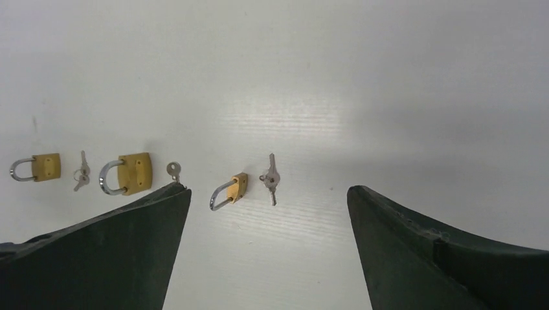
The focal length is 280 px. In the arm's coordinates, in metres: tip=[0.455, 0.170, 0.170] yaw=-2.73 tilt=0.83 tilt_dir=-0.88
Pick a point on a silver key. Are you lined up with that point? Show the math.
Silver key: pixel (269, 179)
Spot straight below the gripper: (311, 159)
Offset right in the image ≈ -0.047 m
Offset up in the image ≈ -0.025 m
Image right, in the arm's axes = (cos(yaw), sin(yaw)) = (cos(-2.73), sin(-2.73)) = (-0.916, -0.400)
Image up, in the arm's axes = (-sin(yaw), cos(yaw)) = (0.400, -0.916)
Move = offset right × image right + offset up × image up = -0.047 × (-0.916, -0.400) + (-0.025) × (0.400, -0.916) = (0.033, 0.042) m
Target = tip + move = (0.455, 0.170) + (0.033, 0.042) = (0.488, 0.212) m
Length of the move = √(0.033² + 0.042²) = 0.053 m
Lined up (within 0.02 m)? 0.053 ≥ 0.02, so no
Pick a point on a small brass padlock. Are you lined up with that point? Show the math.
Small brass padlock: pixel (235, 186)
Spot straight below the gripper: (311, 159)
Offset right in the image ≈ -0.078 m
Offset up in the image ≈ -0.031 m
Image right, in the arm's axes = (cos(yaw), sin(yaw)) = (cos(-2.73), sin(-2.73)) = (-0.916, -0.400)
Image up, in the arm's axes = (-sin(yaw), cos(yaw)) = (0.400, -0.916)
Move = offset right × image right + offset up × image up = -0.078 × (-0.916, -0.400) + (-0.031) × (0.400, -0.916) = (0.059, 0.060) m
Target = tip + move = (0.455, 0.170) + (0.059, 0.060) = (0.514, 0.230) m
Length of the move = √(0.059² + 0.060²) = 0.084 m
Lined up (within 0.02 m)? 0.084 ≥ 0.02, so no
